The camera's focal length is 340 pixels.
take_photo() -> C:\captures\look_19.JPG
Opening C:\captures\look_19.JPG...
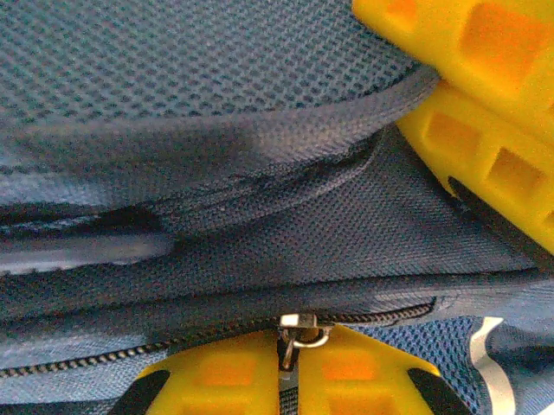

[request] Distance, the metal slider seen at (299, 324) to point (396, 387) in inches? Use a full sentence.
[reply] The distance of the metal slider seen at (299, 324) from point (396, 387) is about 0.9 inches.
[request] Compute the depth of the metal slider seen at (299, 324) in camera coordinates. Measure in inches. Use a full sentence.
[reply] As far as I can tell, the metal slider seen at (299, 324) is 2.8 inches from the camera.
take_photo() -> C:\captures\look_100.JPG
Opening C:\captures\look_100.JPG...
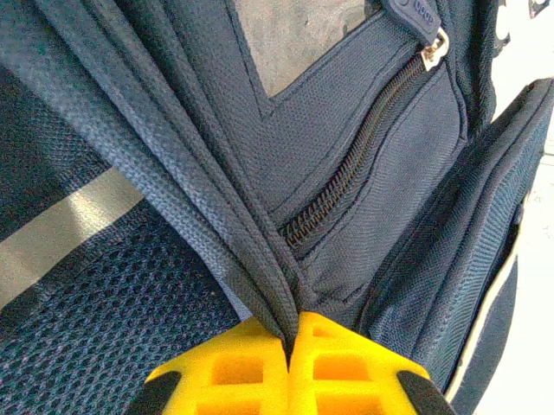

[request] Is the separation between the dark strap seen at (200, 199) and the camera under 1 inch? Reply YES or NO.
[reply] NO
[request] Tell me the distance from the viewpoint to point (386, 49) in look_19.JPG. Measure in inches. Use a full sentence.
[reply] Point (386, 49) in look_19.JPG sits 2.3 inches from the camera.
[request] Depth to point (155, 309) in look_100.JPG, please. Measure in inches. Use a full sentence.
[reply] The distance between the lens and point (155, 309) in look_100.JPG is 3.9 inches.
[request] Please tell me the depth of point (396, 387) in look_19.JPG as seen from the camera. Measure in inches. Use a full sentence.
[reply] The range from the camera to point (396, 387) in look_19.JPG is 2.2 inches.
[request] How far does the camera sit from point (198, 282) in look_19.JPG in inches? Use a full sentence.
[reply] The camera sees point (198, 282) in look_19.JPG at a depth of 2.7 inches.
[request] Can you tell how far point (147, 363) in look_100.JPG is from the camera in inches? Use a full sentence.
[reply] Along the camera's viewing axis, point (147, 363) in look_100.JPG is 3.9 inches out.
